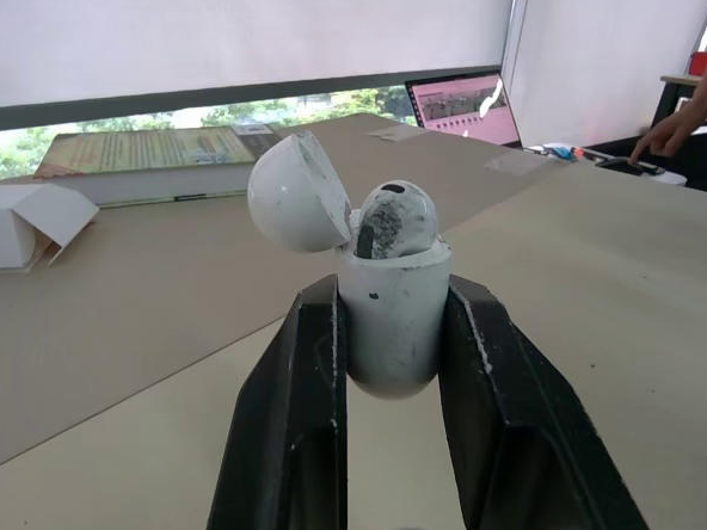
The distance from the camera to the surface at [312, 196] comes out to 3.0 inches.
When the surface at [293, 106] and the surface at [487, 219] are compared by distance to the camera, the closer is the surface at [487, 219].
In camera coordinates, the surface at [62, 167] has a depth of 15.8 inches.
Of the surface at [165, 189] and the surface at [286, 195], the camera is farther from the surface at [165, 189].
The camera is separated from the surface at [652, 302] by 12.5 inches.
